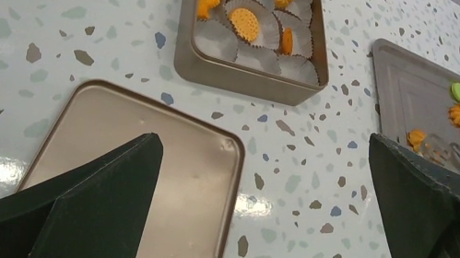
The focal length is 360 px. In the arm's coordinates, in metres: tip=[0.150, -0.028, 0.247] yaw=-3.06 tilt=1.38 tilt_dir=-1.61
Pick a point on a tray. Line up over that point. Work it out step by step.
Tray: at (104, 115)
Spot straight below the gripper: (135, 217)
Error right in the image ≈ -0.046 m
Error up in the image ≈ 0.089 m
Image right, in the arm's axes = (cos(yaw), sin(yaw)) = (cos(-3.06), sin(-3.06)) = (-0.997, -0.082)
Image up, in the arm's axes = (-sin(yaw), cos(yaw)) = (0.082, -0.997)
Move = error right × image right + error up × image up = -0.046 × (-0.997, -0.082) + 0.089 × (0.082, -0.997) = (0.053, -0.085) m
Goal = tip + move = (0.150, -0.028) + (0.053, -0.085) = (0.203, -0.113) m
Length of the move = √(0.053² + (-0.085)²) = 0.100 m
Lined up before the move (within 0.02 m)? 0.100 ≥ 0.02, so no
